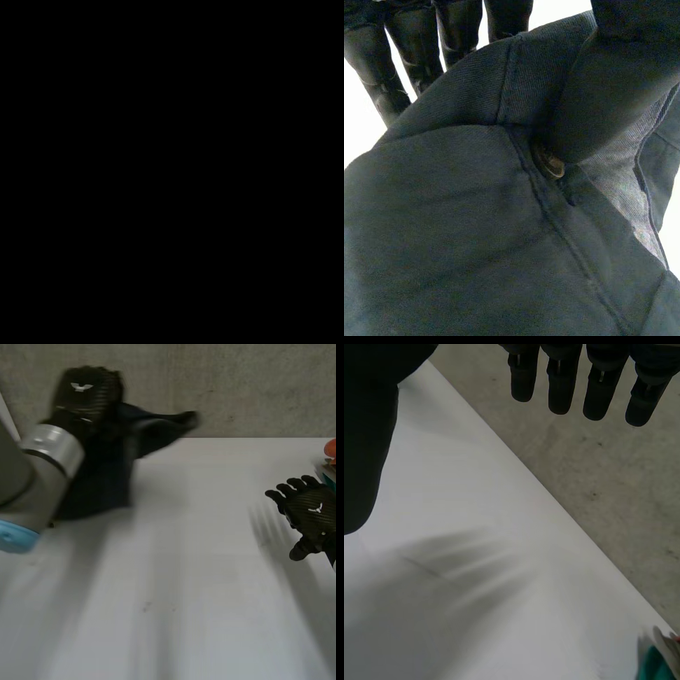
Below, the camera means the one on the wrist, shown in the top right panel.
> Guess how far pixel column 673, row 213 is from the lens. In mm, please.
approximately 653 millimeters
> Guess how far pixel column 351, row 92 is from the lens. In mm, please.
approximately 545 millimeters
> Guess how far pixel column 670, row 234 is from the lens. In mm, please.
approximately 572 millimeters
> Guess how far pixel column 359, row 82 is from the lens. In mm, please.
approximately 554 millimeters
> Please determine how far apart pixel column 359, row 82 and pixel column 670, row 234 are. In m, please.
approximately 0.714 meters
